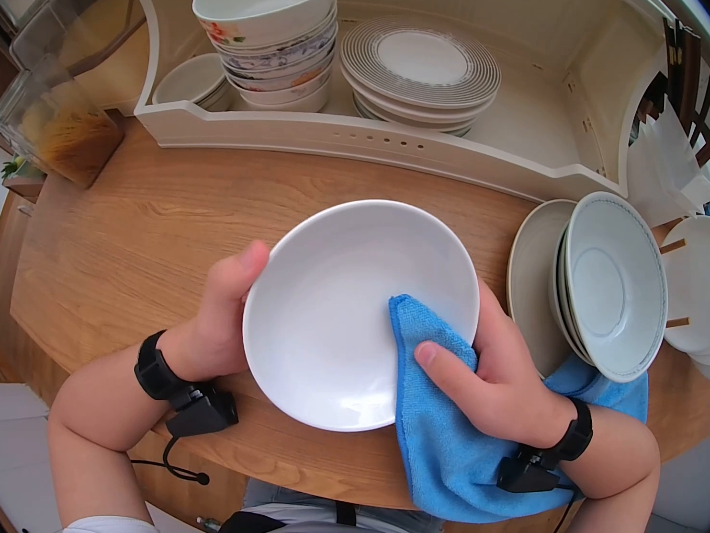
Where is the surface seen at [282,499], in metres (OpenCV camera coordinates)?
(-0.119, 0.397, 0.373)

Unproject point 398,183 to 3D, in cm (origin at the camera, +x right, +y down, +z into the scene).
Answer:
(4.4, -8.4, 28.6)

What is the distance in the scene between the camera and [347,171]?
0.289 meters

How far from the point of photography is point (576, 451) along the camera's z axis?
0.521ft

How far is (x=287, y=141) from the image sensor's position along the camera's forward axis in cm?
27.8

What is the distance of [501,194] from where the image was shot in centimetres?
28.6

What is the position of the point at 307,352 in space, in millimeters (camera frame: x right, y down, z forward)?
(-27, 50, 164)

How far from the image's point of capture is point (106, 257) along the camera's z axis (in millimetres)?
267

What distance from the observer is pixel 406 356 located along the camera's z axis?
0.650 ft

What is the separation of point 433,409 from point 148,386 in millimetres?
214

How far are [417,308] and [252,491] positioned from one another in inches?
19.91

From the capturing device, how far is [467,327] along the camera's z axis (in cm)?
18.8

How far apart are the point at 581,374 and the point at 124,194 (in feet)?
1.821

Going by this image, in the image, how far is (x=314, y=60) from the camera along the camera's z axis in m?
0.206

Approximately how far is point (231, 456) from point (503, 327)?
26.5cm

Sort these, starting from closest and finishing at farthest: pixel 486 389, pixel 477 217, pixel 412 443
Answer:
pixel 486 389 < pixel 412 443 < pixel 477 217

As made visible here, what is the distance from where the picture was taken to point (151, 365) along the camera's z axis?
0.572 ft

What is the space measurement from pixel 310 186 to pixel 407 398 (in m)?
0.213

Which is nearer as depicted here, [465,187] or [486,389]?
[486,389]

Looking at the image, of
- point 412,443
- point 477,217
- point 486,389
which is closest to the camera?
point 486,389

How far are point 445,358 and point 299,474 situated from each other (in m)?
0.178

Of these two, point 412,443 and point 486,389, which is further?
point 412,443
